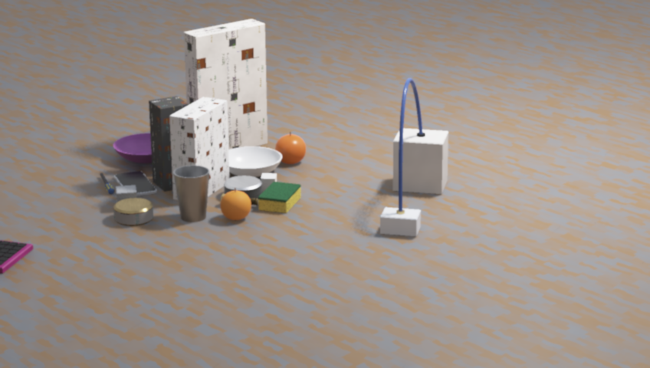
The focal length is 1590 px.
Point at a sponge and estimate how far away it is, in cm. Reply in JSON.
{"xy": [279, 197], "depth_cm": 349.0}
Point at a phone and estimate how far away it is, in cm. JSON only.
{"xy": [137, 181], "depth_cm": 365.9}
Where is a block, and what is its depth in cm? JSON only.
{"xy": [267, 179], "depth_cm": 360.0}
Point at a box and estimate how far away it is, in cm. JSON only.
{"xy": [231, 76], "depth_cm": 379.6}
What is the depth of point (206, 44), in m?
3.73
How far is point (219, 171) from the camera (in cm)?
361.8
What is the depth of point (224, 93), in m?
3.80
